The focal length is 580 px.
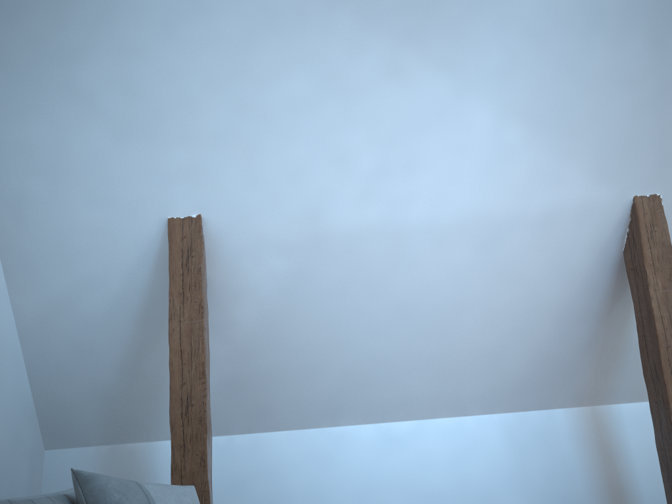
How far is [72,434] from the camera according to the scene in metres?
2.96

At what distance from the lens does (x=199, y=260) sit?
2.59 metres

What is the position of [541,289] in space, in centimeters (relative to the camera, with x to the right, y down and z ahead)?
(105, 19, 296)

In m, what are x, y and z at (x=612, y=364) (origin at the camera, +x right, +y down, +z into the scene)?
(1.51, 0.61, 3.17)

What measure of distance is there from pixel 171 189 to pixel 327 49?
36.0 inches

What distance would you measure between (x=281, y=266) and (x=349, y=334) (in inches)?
19.8

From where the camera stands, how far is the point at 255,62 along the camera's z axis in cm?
244

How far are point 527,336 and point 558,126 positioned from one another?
42.8 inches

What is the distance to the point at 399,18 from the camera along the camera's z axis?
7.99 ft

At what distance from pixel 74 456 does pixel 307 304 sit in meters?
1.44

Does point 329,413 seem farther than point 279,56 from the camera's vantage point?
Yes

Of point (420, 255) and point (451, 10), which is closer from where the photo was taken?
point (451, 10)

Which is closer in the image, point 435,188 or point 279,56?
point 279,56

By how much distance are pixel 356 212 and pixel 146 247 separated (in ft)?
3.20

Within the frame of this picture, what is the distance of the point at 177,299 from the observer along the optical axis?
8.39 feet

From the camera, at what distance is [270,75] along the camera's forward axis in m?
2.46

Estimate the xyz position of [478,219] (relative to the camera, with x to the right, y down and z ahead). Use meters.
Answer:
(0.68, -0.16, 2.79)

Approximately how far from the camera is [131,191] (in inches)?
101

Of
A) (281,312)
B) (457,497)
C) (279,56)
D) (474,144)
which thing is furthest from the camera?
(457,497)

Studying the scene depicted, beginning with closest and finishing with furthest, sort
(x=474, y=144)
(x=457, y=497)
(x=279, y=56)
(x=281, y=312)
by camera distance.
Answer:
(x=279, y=56), (x=474, y=144), (x=281, y=312), (x=457, y=497)

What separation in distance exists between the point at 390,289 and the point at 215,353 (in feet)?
3.02

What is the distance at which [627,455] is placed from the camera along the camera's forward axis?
3177 millimetres

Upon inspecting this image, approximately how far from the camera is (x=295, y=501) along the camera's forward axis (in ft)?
9.77
